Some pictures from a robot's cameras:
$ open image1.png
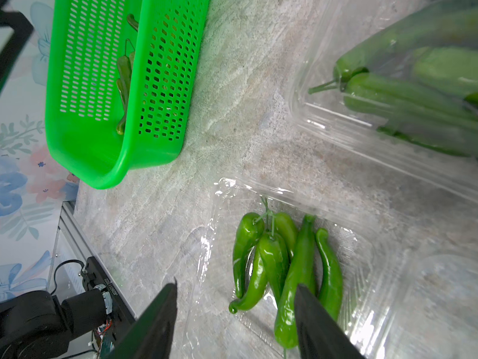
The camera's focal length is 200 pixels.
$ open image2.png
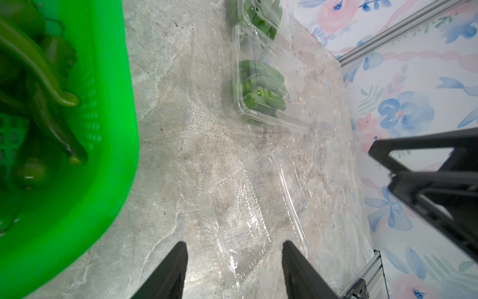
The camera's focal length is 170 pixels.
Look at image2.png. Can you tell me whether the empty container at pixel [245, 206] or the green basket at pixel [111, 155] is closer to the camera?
Pretty sure it's the green basket.

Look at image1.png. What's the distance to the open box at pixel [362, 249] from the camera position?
The camera is 16.7 centimetres from the open box at pixel [362, 249].

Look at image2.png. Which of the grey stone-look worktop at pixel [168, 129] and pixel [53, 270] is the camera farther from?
The grey stone-look worktop at pixel [168, 129] lies farther out.

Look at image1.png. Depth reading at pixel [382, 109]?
It's 12.7 centimetres away.

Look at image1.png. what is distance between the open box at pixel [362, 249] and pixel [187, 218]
~20.5 centimetres

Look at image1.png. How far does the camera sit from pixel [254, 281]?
The camera is 19.2 centimetres from pixel [254, 281].

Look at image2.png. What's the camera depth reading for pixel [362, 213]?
57.2 centimetres or so.

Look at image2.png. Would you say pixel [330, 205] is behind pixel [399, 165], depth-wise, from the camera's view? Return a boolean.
True

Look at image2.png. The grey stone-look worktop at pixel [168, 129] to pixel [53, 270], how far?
My estimate is 15.6 centimetres.

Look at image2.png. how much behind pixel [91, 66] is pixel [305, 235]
It's 23.9 centimetres deeper.

